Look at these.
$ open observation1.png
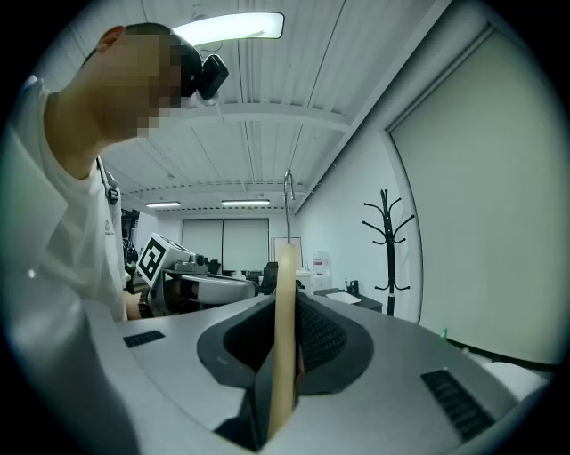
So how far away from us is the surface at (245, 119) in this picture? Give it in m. 1.15
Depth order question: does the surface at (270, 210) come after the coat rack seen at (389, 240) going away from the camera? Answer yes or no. yes
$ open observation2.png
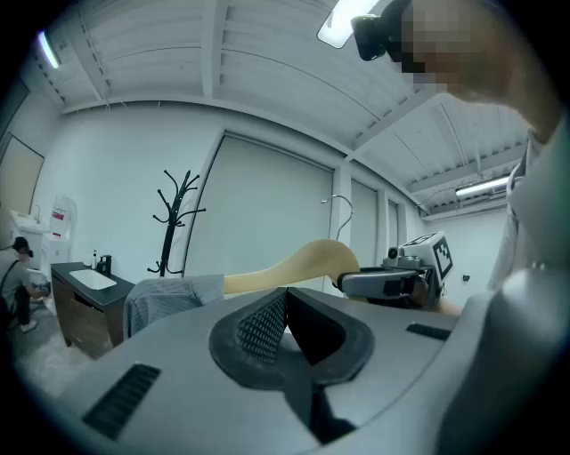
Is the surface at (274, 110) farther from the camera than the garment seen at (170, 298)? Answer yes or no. yes
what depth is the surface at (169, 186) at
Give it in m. 0.97
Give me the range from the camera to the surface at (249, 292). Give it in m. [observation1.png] 0.16
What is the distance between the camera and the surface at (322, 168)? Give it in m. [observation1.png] 2.22
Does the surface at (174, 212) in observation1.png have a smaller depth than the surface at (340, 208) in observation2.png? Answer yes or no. no
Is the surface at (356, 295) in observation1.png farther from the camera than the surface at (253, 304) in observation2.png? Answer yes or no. yes
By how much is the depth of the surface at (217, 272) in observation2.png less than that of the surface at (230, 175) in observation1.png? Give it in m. 1.42
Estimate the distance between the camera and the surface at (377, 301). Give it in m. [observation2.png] 0.15
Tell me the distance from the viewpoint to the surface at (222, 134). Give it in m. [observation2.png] 1.31
